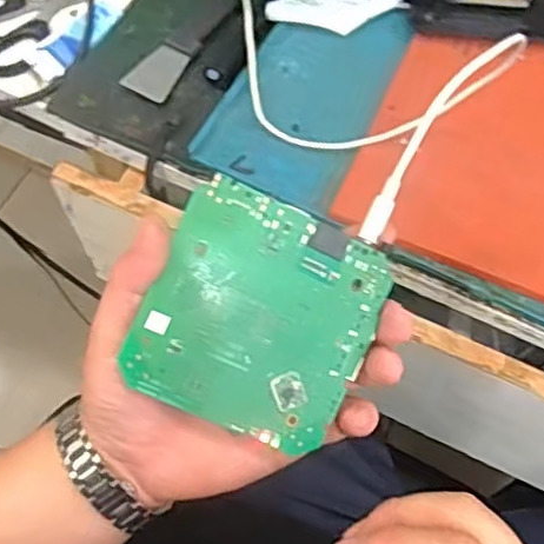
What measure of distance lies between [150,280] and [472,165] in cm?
26.5

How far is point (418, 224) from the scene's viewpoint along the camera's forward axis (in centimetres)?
46.9

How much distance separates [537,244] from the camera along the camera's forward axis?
470mm

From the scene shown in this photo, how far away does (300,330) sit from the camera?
33.0 cm

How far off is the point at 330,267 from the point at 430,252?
0.496 feet

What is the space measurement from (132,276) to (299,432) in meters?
0.102

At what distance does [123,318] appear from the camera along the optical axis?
1.045ft

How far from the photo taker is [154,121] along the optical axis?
526mm

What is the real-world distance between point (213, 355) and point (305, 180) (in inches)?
8.01

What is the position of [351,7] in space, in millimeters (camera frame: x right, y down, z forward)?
(58, -192, 557)

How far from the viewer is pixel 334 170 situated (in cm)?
50.0

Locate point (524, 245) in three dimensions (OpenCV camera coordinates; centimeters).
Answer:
(15.8, -1.6, 47.0)

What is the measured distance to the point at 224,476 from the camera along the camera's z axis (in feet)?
1.163

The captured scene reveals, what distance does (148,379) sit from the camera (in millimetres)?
319

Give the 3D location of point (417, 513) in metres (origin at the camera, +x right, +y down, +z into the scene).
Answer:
(0.058, 0.096, 0.291)

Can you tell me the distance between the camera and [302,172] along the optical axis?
501mm

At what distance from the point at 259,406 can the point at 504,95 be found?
30.6cm

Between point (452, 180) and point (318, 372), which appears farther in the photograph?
point (452, 180)

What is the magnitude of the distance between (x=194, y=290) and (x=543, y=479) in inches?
15.34
